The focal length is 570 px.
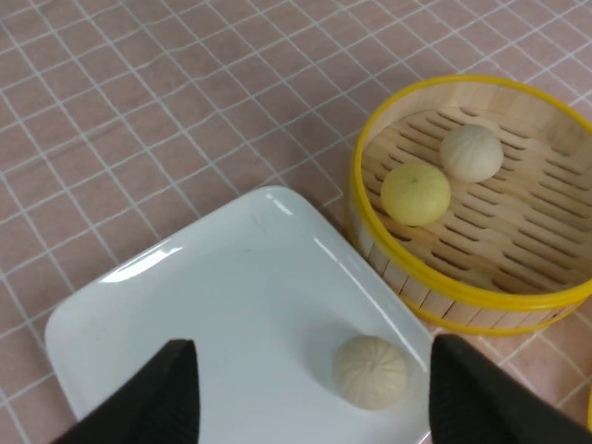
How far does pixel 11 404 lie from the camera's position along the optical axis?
0.41 metres

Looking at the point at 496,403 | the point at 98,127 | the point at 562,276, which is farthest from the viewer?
the point at 98,127

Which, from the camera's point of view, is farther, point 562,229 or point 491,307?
point 562,229

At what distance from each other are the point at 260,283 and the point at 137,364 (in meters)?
0.11

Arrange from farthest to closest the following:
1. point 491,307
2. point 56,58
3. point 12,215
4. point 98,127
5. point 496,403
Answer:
1. point 56,58
2. point 98,127
3. point 12,215
4. point 491,307
5. point 496,403

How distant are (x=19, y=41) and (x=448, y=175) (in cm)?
46.5

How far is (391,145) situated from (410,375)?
207 millimetres

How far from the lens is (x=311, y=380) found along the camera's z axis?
1.388 feet

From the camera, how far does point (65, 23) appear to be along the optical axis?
24.57 inches

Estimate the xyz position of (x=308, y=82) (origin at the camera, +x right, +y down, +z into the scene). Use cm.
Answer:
(1.3, -14.5, 59.1)

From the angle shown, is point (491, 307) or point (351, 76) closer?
point (491, 307)

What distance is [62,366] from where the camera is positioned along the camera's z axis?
410mm

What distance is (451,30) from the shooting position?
0.64 metres

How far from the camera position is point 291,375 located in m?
0.42

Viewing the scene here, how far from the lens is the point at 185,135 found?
548mm

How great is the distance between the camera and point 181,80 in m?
0.58

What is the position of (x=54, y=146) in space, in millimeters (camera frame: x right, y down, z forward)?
(-227, -71, 534)

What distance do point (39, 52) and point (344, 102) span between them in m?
0.32

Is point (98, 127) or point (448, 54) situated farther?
point (448, 54)

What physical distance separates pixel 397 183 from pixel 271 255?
4.71 inches

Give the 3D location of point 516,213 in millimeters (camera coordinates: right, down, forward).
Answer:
(186, -7, 482)

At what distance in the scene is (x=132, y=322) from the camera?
17.37 inches

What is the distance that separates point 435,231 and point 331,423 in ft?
0.58
